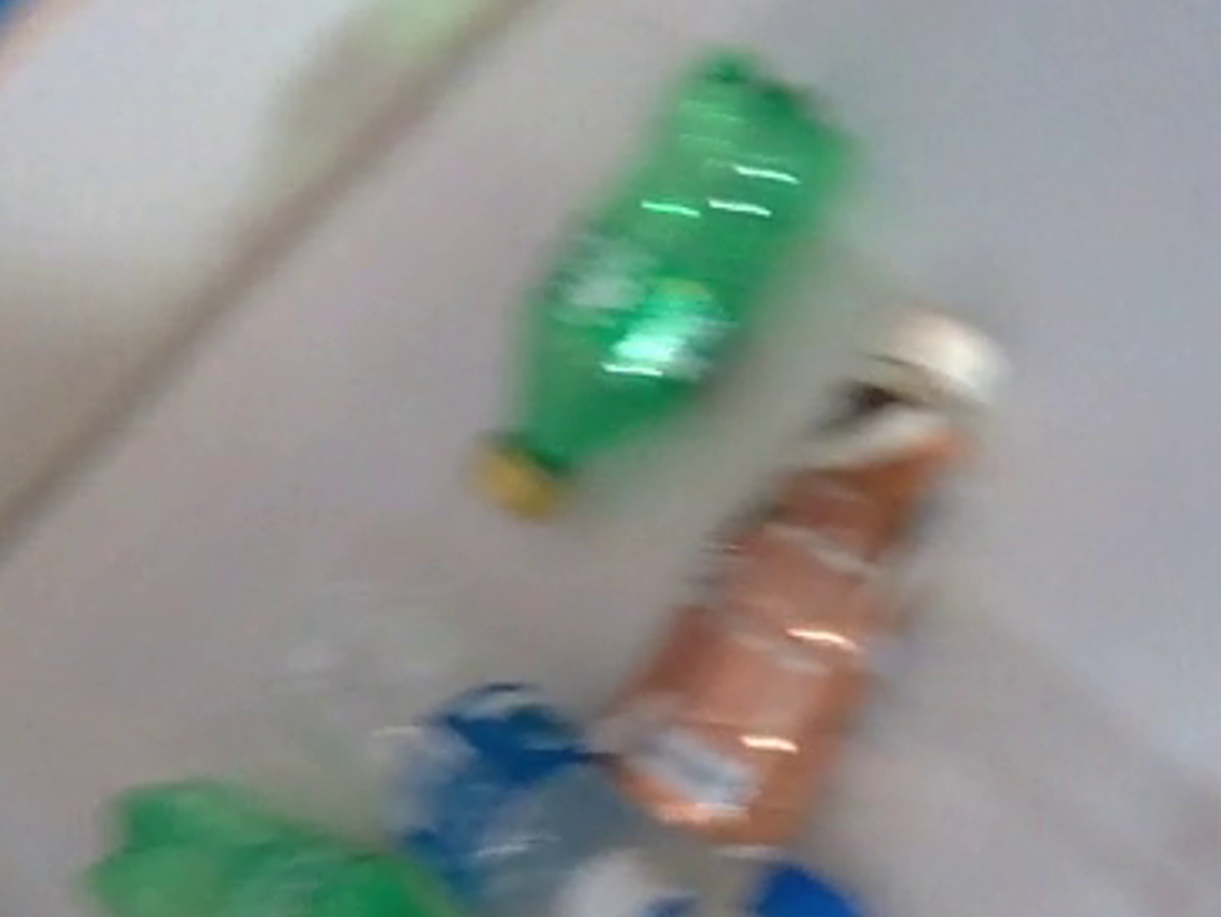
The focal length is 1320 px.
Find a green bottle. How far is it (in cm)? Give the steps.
Pixel: (660, 276)
Endpoints: (498, 503), (796, 91)
Apparent span = sqrt((796 - 498)^2 + (503 - 91)^2) = 508 px
True span: about 15.6 cm
Depth = focal length * true span / apparent span = 1320 * 15.6 / 508 = 40.5 cm
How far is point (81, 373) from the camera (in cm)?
61.0
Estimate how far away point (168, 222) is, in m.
0.569
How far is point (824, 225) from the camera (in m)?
0.434
